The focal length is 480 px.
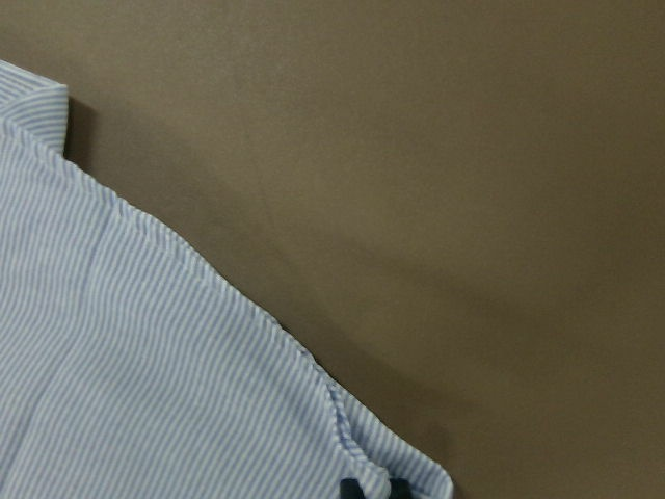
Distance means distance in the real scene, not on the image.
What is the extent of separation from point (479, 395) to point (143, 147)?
0.484 feet

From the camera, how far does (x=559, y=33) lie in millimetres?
157

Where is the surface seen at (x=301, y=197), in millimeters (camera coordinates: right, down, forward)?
(-11, -18, 168)

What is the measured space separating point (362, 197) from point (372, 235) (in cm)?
1.4

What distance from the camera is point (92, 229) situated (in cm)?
17.3

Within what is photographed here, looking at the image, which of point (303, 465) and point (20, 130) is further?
point (20, 130)

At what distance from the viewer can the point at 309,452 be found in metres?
0.15

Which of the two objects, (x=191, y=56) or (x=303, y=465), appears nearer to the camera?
(x=303, y=465)

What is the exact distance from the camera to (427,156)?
0.16 m

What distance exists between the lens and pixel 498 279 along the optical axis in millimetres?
154

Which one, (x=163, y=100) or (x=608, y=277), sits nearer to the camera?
(x=608, y=277)

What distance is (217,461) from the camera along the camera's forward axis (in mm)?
158

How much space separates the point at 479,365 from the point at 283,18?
0.455 ft

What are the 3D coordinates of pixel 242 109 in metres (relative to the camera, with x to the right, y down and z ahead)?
(-0.033, -0.050, 0.174)

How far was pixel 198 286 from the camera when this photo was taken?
0.17 meters

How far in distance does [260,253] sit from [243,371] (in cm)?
4.1

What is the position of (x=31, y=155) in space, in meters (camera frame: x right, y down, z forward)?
(-0.113, -0.035, 0.179)

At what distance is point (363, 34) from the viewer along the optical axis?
0.17 m

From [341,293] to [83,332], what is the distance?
0.09 m

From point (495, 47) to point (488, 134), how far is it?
3.0 cm

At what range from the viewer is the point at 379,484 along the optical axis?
14.2 cm
